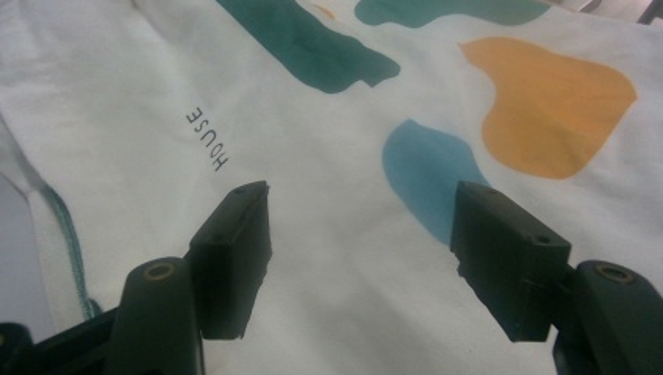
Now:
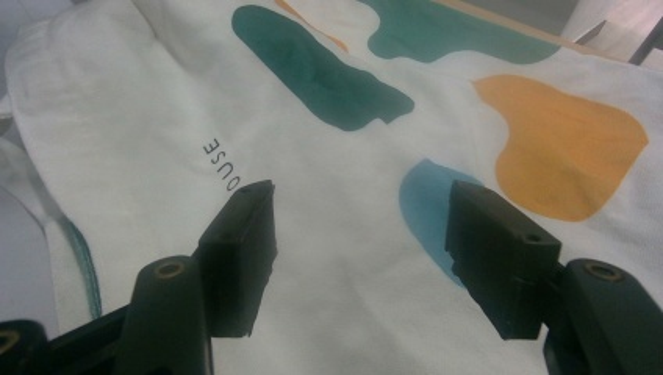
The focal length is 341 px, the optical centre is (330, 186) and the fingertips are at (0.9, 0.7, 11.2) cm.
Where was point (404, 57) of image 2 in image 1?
[391, 22]
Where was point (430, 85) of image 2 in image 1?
[417, 49]
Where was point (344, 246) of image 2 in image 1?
[327, 206]
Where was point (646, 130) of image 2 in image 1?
[635, 86]
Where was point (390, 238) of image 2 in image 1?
[372, 197]
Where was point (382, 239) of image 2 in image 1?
[365, 199]
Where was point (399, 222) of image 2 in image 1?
[382, 182]
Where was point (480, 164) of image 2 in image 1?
[466, 125]
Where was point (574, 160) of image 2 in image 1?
[561, 118]
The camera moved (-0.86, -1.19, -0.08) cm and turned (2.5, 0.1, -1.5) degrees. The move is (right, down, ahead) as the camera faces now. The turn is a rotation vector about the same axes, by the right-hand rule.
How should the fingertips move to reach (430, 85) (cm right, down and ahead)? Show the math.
In image 1: (417, 49)
Lens distortion: small
Without the rotation = (417, 49) rotated by (-2.5, -0.1, 1.5) degrees = (418, 68)
Disparity in y = 68 - 85 = -17 px
Pixels from centre = 68 - 186 = -118 px
Depth = (focal length · move down - pixels from centre · move ahead) / disparity = (341 · (-1.19) - (-118) · (-0.08)) / (-17) = (-405.79 - 9.44) / (-17) = -415.23 / (-17) = 24.4 cm
Right of the camera = (x - centre x) · depth / focal length = (430 - 330) · 24.4 / 341 = 7.2 cm
Down from the camera = (y - centre y) · depth / focal length = (85 - 186) · 24.4 / 341 = -7.2 cm
From the fingertips = (right, down, depth) - fingertips = (7.2, -7.2, 24.4) - (0.9, 0.7, 11.2) = (6.3, -7.9, 13.2) cm
If I closed now, would that point be between the fingertips? no
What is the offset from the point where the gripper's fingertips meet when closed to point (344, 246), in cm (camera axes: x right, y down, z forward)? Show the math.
In image 1: (327, 206)
Lens distortion: small
Without the rotation = (327, 206) rotated by (-2.5, -0.1, 1.5) degrees = (326, 221)
Disparity in y = 221 - 246 = -25 px
Pixels from centre = 221 - 186 = 35 px
Depth = (focal length · move down - pixels from centre · move ahead) / disparity = (341 · (-1.19) - 35 · (-0.08)) / (-25) = (-405.79 - (-2.8)) / (-25) = -402.99 / (-25) = 16.1 cm
Right of the camera = (x - centre x) · depth / focal length = (344 - 330) · 16.1 / 341 = 0.7 cm
Down from the camera = (y - centre y) · depth / focal length = (246 - 186) · 16.1 / 341 = 2.8 cm
From the fingertips = (right, down, depth) - fingertips = (0.7, 2.8, 16.1) - (0.9, 0.7, 11.2) = (-0.2, 2.1, 4.9) cm
If I closed now, would that point be between the fingertips? no
